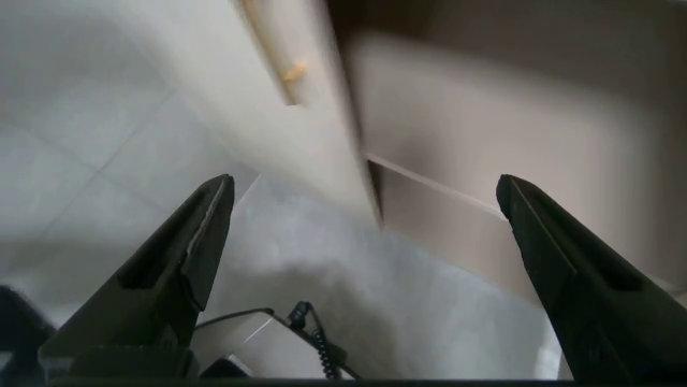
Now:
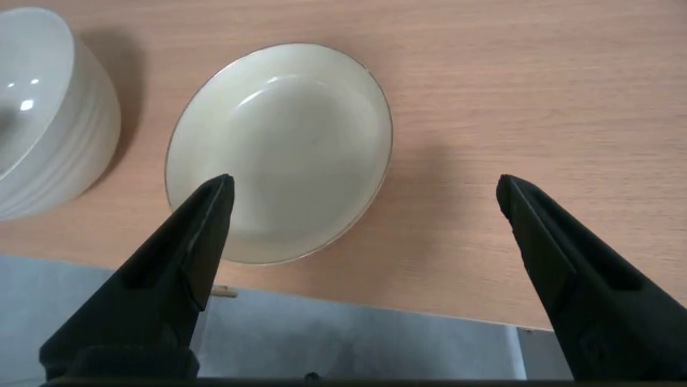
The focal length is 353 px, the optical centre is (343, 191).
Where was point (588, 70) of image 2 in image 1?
out of view
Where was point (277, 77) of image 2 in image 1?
out of view
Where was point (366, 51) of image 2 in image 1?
out of view
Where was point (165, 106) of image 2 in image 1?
out of view
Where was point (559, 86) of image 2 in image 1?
out of view
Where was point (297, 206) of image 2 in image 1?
out of view
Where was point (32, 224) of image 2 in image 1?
out of view
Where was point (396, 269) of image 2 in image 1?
out of view
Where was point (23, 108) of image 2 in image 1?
out of view
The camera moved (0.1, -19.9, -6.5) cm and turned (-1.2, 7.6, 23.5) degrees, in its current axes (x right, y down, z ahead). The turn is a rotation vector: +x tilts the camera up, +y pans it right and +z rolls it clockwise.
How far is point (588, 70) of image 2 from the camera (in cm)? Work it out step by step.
In image 1: out of view, so can't triangulate
Depth by eye ≈ 21.4 cm
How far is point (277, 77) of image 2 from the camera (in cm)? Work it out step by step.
In image 1: out of view, so can't triangulate
Depth by eye ≈ 25.5 cm
